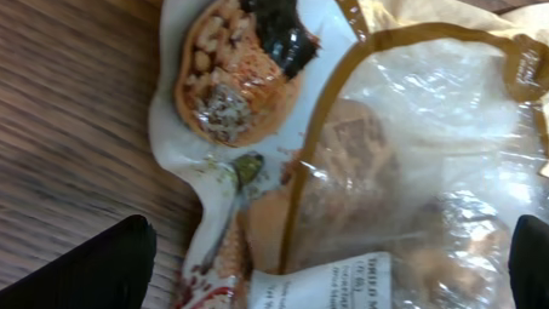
How far across, left or right, is the packet at (x=358, y=146) from the jaws, in mm? Answer in JSON. Positive means right.
Answer: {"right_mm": 11}
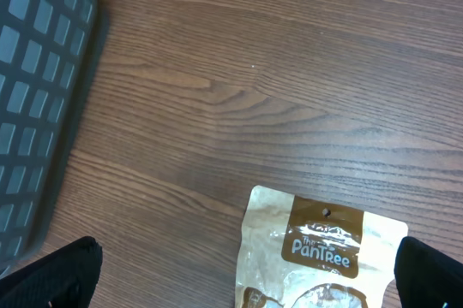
How far across, left or right, is the packet at (x=317, y=252) from the jaws, in mm? Answer in JSON. Positive means right.
Answer: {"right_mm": 71}
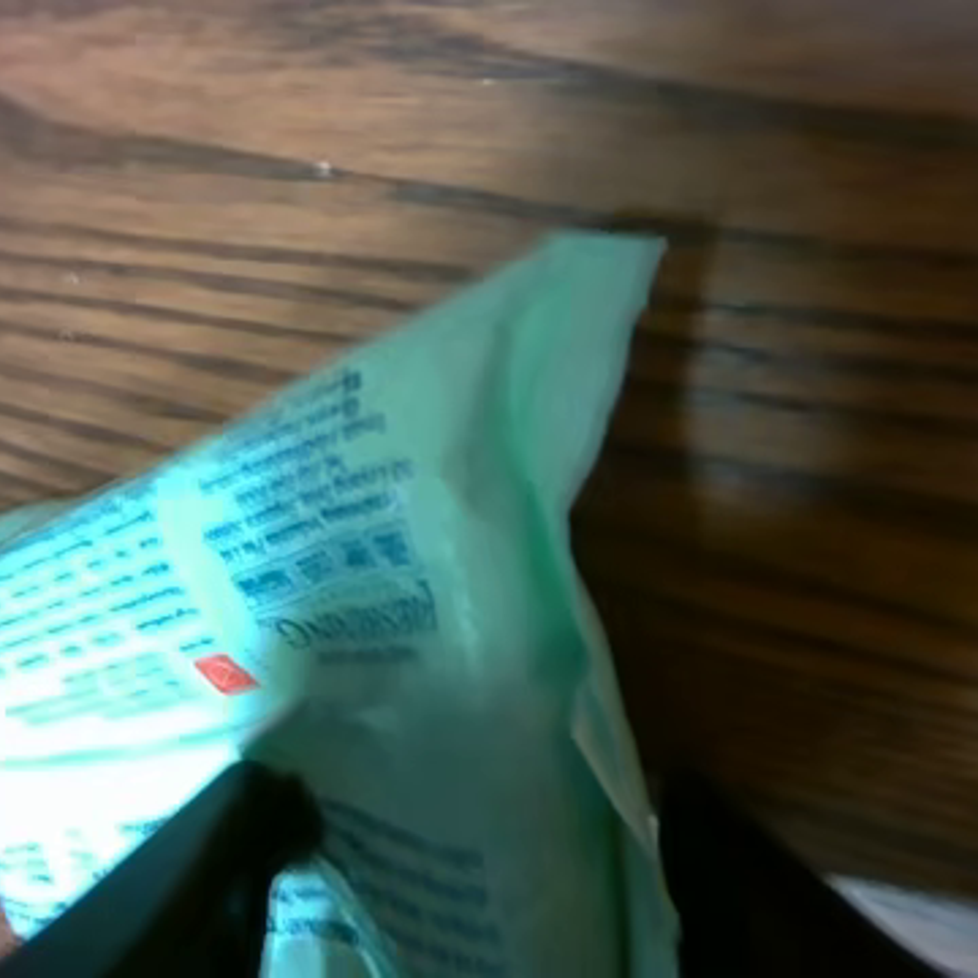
How far across, left or right, is the mint-green packet at (x=300, y=607) from the jaws, in mm? Answer in JSON. Positive means right.
Answer: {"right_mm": -18}
